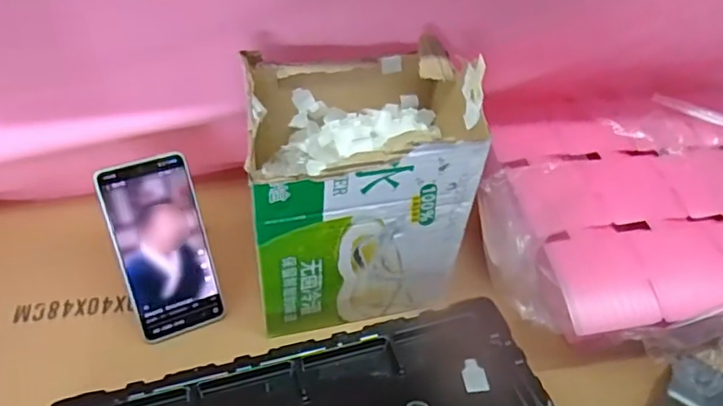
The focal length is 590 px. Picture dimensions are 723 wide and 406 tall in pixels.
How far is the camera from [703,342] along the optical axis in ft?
1.640

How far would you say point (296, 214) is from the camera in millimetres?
451

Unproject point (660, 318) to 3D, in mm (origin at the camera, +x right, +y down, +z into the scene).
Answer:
(258, 99, 507)

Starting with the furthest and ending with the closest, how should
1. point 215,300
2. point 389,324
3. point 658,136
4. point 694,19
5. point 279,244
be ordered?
point 694,19, point 658,136, point 215,300, point 389,324, point 279,244

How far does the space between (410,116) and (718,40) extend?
433 millimetres

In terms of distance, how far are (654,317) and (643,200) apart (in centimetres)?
13.4

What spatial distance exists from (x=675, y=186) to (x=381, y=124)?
31.5 cm

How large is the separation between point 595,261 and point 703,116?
0.273 meters

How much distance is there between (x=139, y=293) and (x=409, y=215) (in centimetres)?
25.9

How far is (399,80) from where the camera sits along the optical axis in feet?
1.867

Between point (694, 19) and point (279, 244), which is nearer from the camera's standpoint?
point (279, 244)

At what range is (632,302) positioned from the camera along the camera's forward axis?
1.680 ft

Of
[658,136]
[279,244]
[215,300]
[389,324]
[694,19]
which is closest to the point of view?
[279,244]

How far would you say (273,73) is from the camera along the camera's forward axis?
517 millimetres

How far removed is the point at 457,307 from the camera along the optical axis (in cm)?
53.5

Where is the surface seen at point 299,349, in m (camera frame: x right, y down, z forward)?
(-0.052, 0.123, 0.494)

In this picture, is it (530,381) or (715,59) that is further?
(715,59)

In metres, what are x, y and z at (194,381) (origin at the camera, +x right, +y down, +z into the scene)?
(-0.133, 0.143, 0.470)

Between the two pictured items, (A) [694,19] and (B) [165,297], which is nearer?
(B) [165,297]

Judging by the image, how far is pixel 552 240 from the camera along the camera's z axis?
55.4 centimetres

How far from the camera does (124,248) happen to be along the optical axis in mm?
524

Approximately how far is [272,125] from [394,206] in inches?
5.92

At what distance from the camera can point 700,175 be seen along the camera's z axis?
61.5 centimetres
